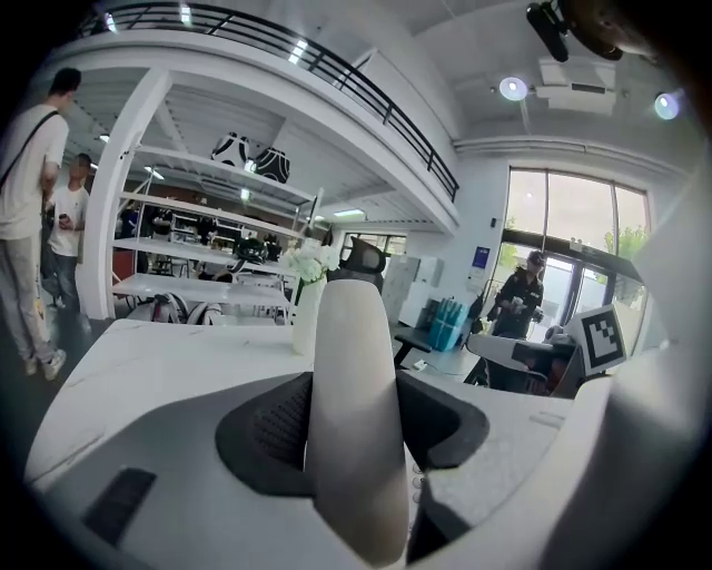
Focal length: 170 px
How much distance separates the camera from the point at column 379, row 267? 103 cm
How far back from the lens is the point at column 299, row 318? 39 cm
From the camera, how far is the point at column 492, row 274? 290 cm
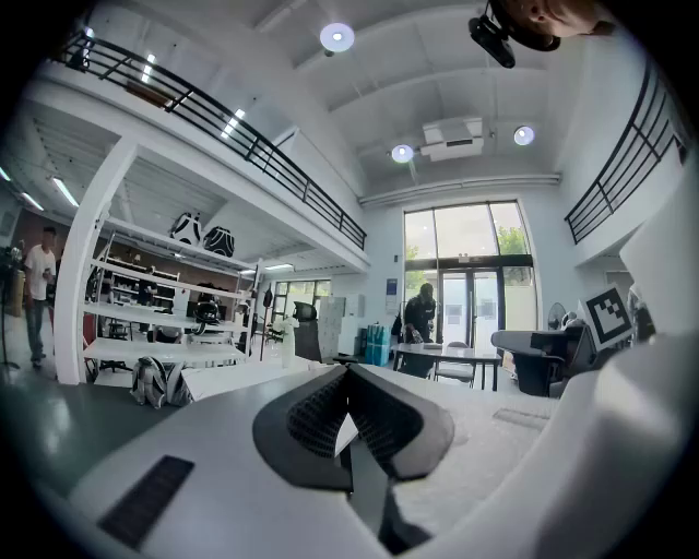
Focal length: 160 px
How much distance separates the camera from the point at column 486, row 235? 366 cm
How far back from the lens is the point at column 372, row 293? 468 cm
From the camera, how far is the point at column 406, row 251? 471 cm
